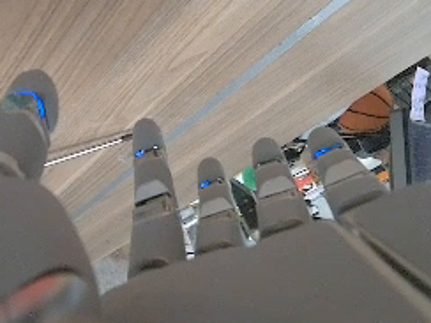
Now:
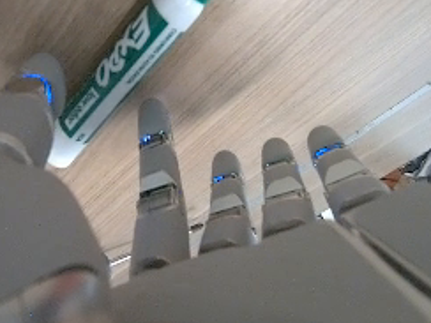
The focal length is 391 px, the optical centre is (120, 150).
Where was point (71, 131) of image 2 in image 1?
out of view
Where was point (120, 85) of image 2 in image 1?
out of view
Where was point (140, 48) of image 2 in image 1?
out of view
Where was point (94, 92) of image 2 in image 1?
out of view
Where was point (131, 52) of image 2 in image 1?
out of view
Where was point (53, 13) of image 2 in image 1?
out of view
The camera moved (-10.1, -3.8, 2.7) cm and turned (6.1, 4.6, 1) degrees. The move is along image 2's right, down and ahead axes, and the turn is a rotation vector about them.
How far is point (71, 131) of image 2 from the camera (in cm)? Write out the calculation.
In image 1: out of view, so can't triangulate
Depth ≈ 17.0 cm
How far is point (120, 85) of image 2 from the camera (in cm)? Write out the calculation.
In image 1: out of view, so can't triangulate
Depth ≈ 15.4 cm
